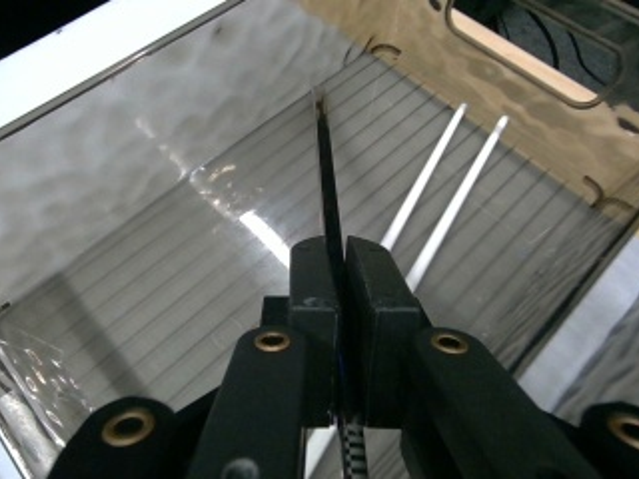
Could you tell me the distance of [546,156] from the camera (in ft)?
0.737

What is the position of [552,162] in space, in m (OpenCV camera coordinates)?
(0.116, -0.038, 0.224)

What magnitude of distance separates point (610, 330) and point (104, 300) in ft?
0.707

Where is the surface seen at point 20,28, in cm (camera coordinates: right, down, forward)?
(-18.2, -12.9, 25.1)

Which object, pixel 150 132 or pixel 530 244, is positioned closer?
pixel 150 132

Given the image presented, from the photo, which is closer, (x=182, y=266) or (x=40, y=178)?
(x=40, y=178)

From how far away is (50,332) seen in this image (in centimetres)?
17.3

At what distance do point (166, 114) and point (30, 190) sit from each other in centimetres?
5.9

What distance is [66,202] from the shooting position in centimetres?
16.4

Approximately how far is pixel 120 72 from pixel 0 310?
0.112 m

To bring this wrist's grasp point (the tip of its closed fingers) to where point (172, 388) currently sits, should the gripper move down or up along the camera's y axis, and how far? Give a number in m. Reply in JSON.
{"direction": "down", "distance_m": 0.050}

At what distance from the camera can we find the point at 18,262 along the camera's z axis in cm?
16.5

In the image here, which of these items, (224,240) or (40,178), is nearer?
(40,178)

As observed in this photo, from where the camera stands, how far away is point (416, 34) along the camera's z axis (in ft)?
0.790

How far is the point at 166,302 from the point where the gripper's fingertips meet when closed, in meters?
0.098

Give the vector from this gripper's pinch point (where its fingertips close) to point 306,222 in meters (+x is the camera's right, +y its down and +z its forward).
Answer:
(-0.008, -0.017, 0.091)

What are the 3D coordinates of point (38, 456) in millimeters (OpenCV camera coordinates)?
(-105, 81, 154)

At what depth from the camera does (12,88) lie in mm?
227

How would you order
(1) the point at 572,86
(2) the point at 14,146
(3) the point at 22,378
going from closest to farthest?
1. (2) the point at 14,146
2. (3) the point at 22,378
3. (1) the point at 572,86

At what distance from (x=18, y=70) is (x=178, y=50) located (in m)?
0.142

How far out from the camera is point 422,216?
0.209 meters

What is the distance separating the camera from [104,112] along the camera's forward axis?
0.496 ft

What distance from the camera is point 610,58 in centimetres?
18.4

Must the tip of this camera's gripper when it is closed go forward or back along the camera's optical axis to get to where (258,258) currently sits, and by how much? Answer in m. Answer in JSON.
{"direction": "forward", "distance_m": 0.081}

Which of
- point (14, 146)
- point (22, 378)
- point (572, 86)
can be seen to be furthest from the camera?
point (572, 86)

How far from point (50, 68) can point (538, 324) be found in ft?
0.882

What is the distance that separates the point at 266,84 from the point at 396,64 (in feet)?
0.280
